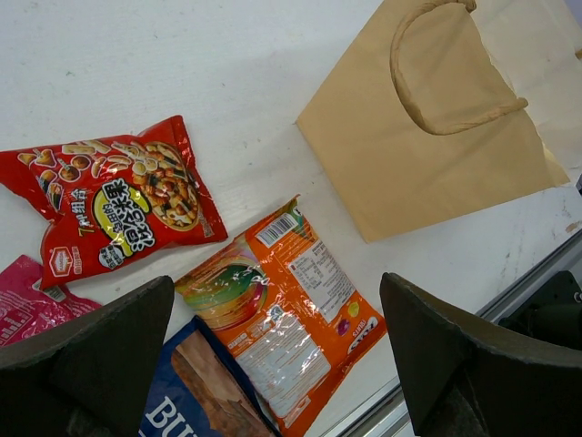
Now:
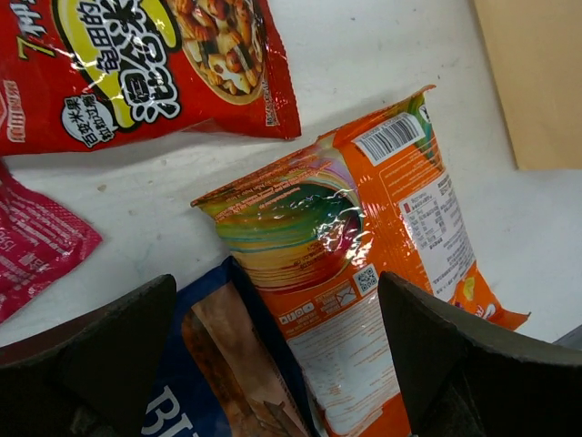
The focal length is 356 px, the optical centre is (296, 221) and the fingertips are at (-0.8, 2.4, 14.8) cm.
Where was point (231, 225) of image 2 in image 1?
[191, 296]
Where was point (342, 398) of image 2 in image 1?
[276, 390]
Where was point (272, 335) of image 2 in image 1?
[227, 358]
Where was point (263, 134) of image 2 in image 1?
[204, 241]
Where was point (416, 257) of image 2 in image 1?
[305, 295]
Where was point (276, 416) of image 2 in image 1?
[237, 409]
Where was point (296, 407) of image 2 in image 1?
[250, 403]
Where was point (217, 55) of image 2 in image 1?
[171, 209]
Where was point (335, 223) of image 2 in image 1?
[250, 284]
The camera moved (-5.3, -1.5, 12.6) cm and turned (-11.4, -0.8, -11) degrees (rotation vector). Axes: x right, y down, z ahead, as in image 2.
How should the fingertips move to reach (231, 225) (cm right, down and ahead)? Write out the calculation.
In image 1: (191, 296)
Lens distortion: small
Corrected for the turn = (191, 296) rotated by (11.4, 0.8, 11) degrees = (193, 204)
Disparity in x = 193 - 231 = -38 px
Pixels from centre = 193 - 296 = -103 px
Depth = (focal length * move right - pixels from centre * move ahead) / disparity = (356 * (-5.3) - (-103) * 12.6) / (-38) = (-1886.8 - (-1297.8)) / (-38) = -589 / (-38) = 15.5 cm
Right of the camera = (x - centre x) * depth / focal length = (231 - 296) * 15.5 / 356 = -2.8 cm
Down from the camera = (y - centre y) * depth / focal length = (225 - 221) * 15.5 / 356 = 0.2 cm
From the fingertips = (right, down, depth) - fingertips = (-2.8, 0.2, 15.5) - (-0.8, 2.4, 14.8) = (-2.0, -2.2, 0.7) cm
Between the fingers? no
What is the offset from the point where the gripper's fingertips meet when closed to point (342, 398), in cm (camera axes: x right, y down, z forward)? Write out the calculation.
In image 1: (276, 390)
Lens distortion: small
Corrected for the turn = (276, 390) rotated by (11.4, 0.8, 11) degrees = (259, 304)
Disparity in y = 304 - 398 = -94 px
Pixels from centre = 304 - 221 = 83 px
Depth = (focal length * move down - pixels from centre * move ahead) / disparity = (356 * (-1.5) - 83 * 12.6) / (-94) = (-534 - 1045.8) / (-94) = -1579.8 / (-94) = 16.8 cm
Right of the camera = (x - centre x) * depth / focal length = (342 - 296) * 16.8 / 356 = 2.2 cm
Down from the camera = (y - centre y) * depth / focal length = (398 - 221) * 16.8 / 356 = 8.4 cm
From the fingertips = (right, down, depth) - fingertips = (2.2, 8.4, 16.8) - (-0.8, 2.4, 14.8) = (3.0, 6.0, 2.0) cm
Between the fingers? no
